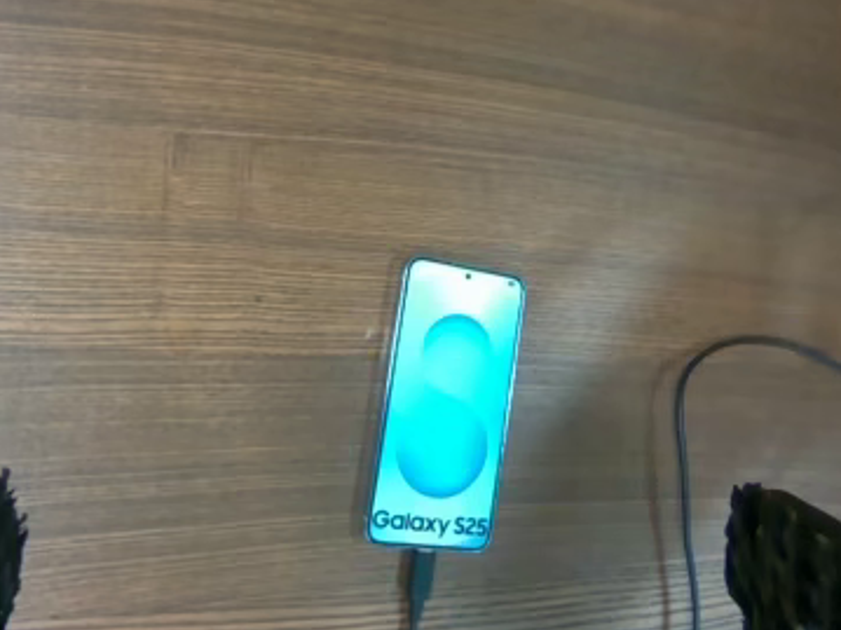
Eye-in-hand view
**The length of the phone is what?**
approx. 5.7 inches

